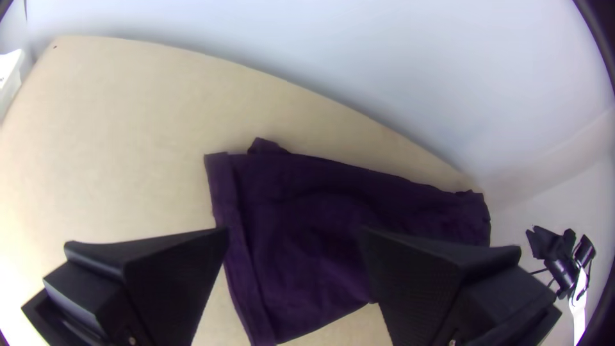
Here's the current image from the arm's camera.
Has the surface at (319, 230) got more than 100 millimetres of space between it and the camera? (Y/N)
Y
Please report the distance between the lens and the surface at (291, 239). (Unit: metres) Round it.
0.20 metres
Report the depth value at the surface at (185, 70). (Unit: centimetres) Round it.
22 centimetres
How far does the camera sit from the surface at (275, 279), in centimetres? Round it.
18 centimetres
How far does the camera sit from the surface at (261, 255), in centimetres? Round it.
19 centimetres
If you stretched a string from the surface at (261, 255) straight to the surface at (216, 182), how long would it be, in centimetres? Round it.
8 centimetres
